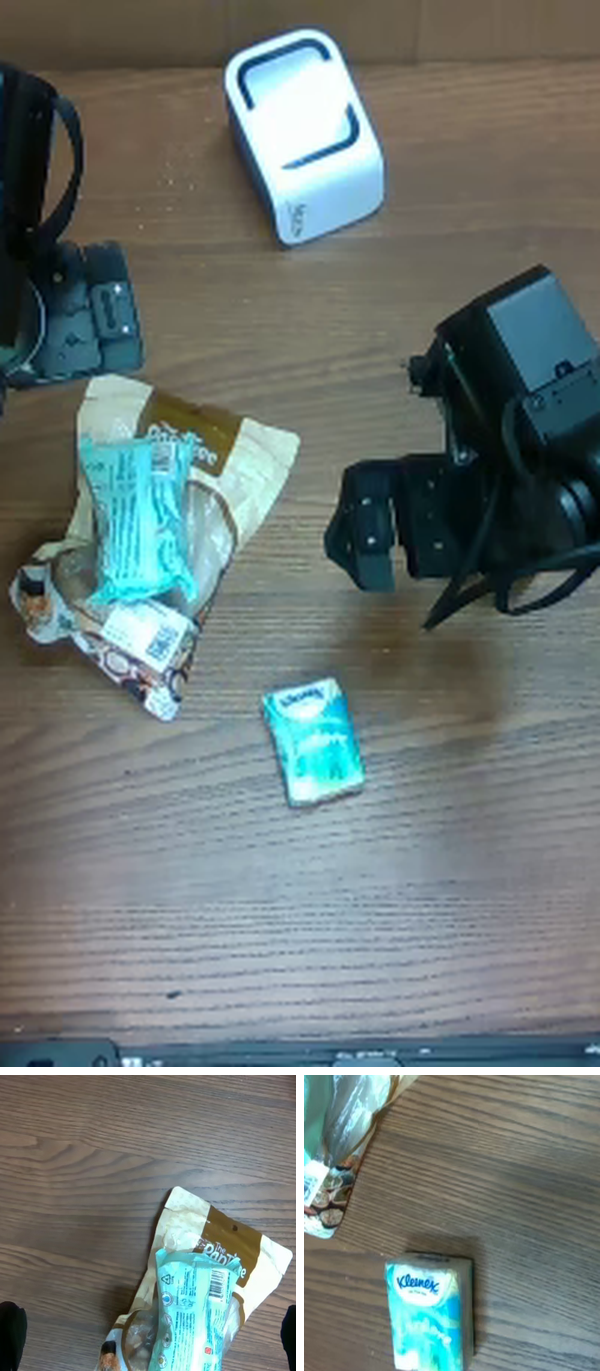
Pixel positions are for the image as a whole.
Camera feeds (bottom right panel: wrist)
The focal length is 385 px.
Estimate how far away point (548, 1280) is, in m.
0.236
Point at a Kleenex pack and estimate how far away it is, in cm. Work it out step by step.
Pixel: (430, 1318)
Endpoints: (389, 1318), (473, 1317)
Size in the image = sqrt((473 - 389)**2 + (1318 - 1317)**2) = 84 px
True size ~ 5.4 cm
Depth = focal length * true size / size in the image = 385 * 5.4 / 84 = 24.8 cm
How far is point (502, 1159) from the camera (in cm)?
23.4
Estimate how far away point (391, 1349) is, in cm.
28.8
